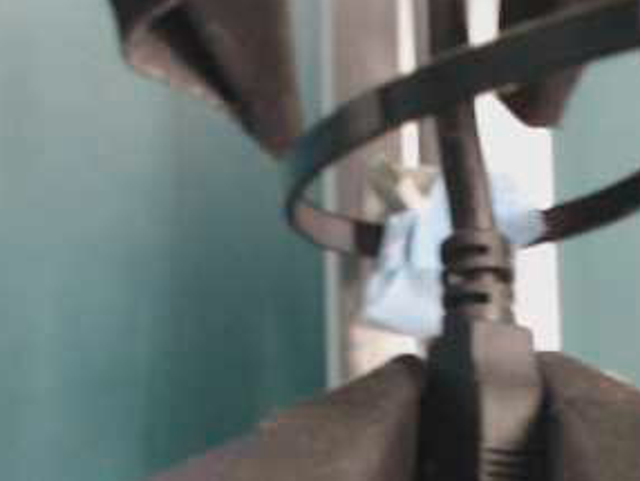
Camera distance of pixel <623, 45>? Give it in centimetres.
11.5 cm.
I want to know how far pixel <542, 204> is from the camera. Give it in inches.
7.1 in.
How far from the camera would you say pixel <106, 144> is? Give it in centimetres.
21.2 cm.
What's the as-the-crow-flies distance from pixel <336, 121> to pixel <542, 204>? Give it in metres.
0.052 m.
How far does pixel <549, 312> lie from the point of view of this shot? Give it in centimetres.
18.7 cm.
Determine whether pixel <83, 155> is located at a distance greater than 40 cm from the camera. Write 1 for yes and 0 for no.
0
